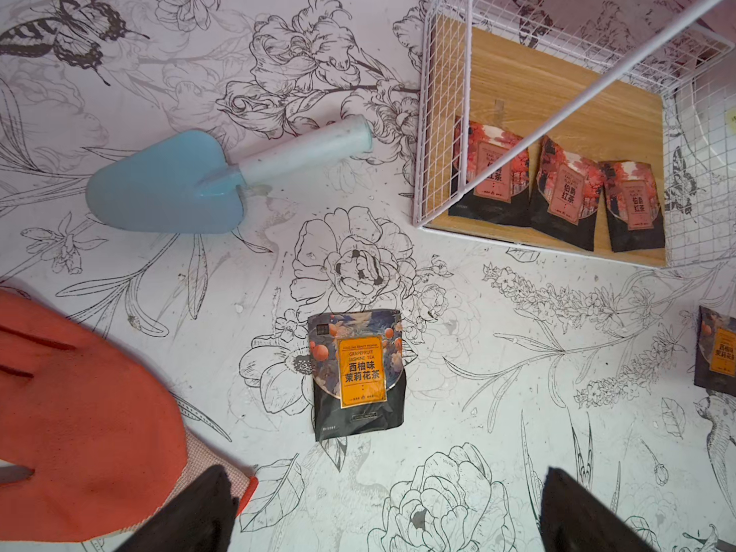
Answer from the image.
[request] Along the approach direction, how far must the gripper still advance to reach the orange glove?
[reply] 9.5 cm.
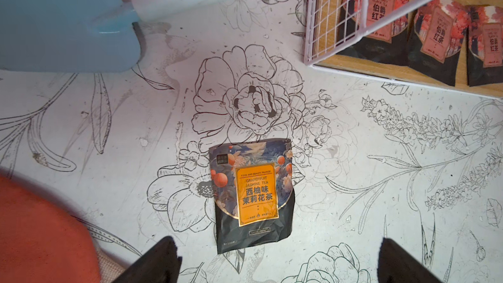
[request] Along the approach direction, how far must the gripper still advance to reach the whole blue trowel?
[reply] 10.3 cm.
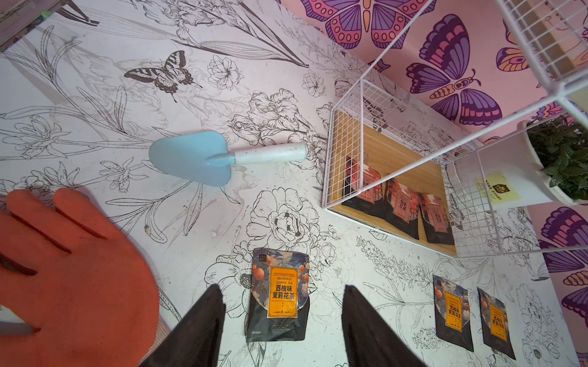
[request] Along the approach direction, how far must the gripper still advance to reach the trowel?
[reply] 17.1 cm.
